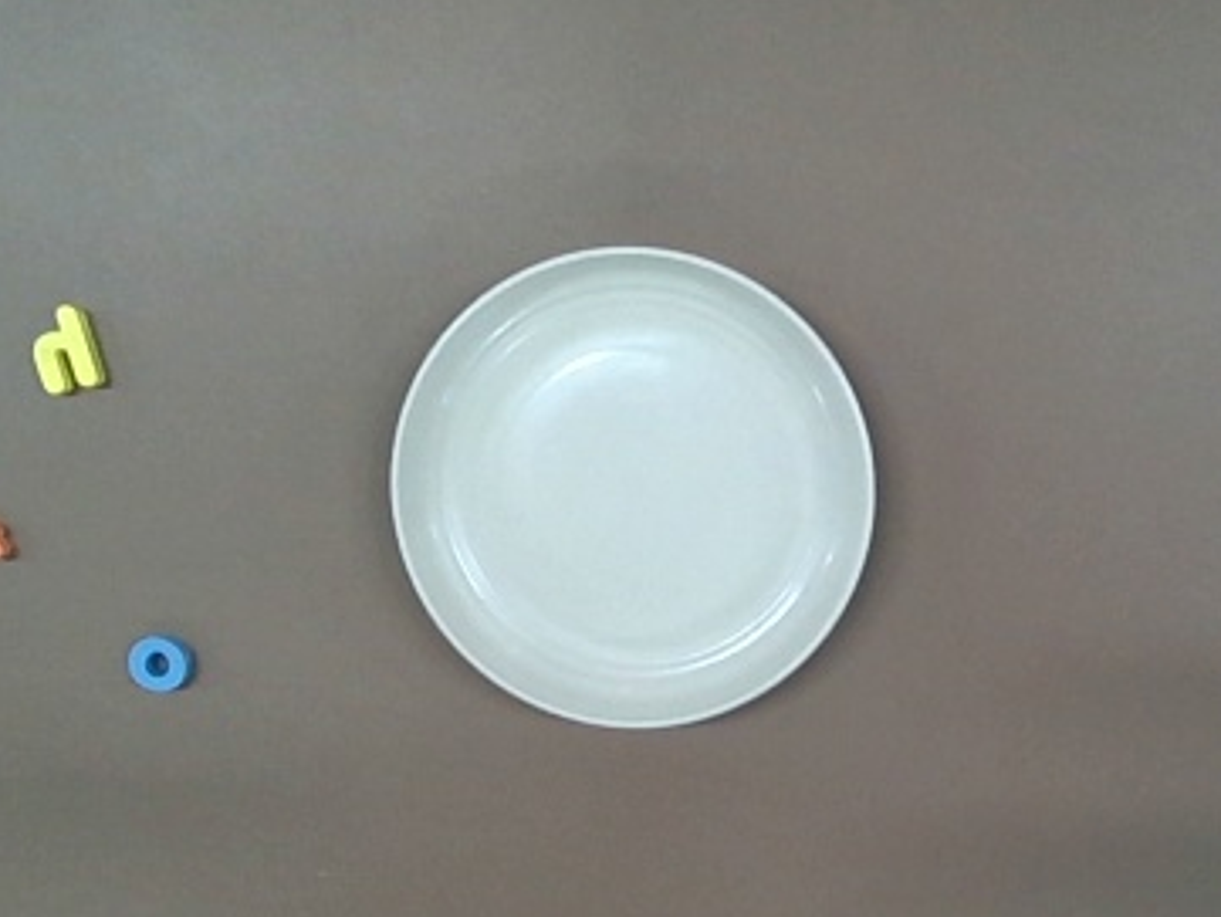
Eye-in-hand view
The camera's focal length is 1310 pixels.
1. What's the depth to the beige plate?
22.0 inches
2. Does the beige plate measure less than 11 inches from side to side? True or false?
True
